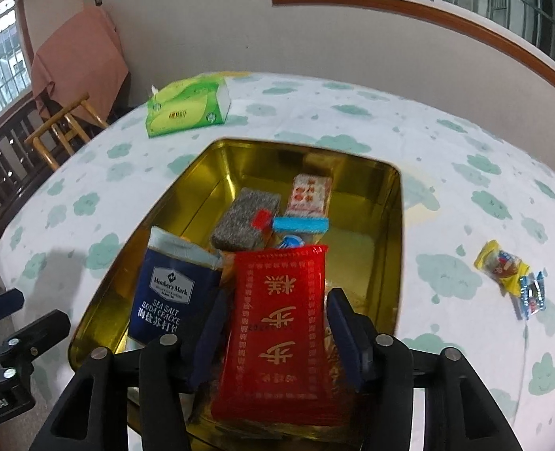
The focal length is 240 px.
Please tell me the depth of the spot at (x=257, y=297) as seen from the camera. It's about 0.129 m away.
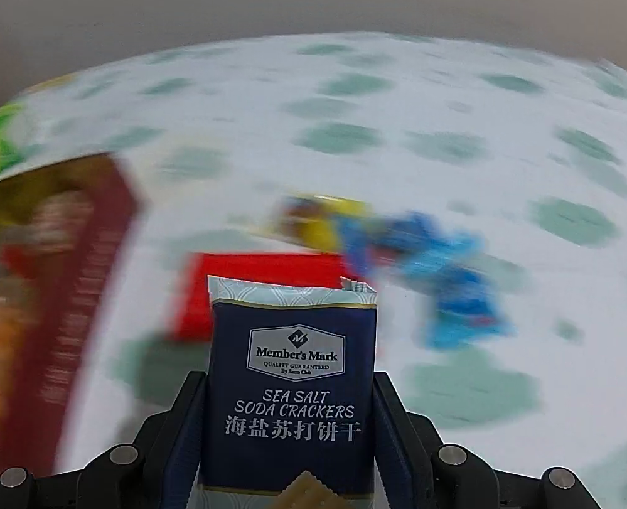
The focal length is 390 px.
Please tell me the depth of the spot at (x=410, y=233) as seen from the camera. It's about 0.208 m away.
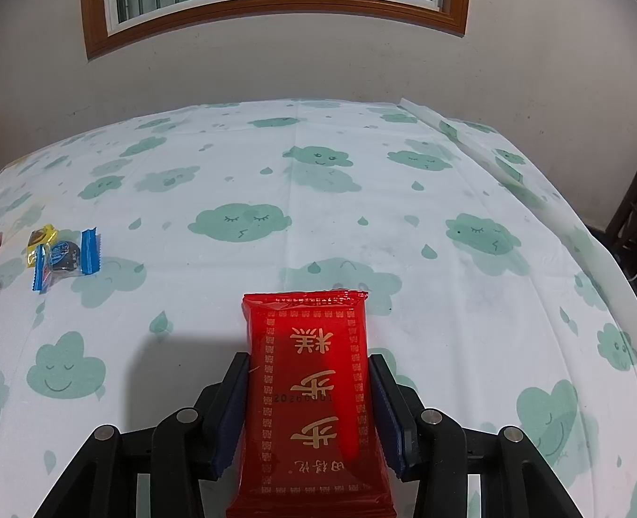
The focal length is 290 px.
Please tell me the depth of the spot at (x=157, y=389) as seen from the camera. It's about 0.110 m away.
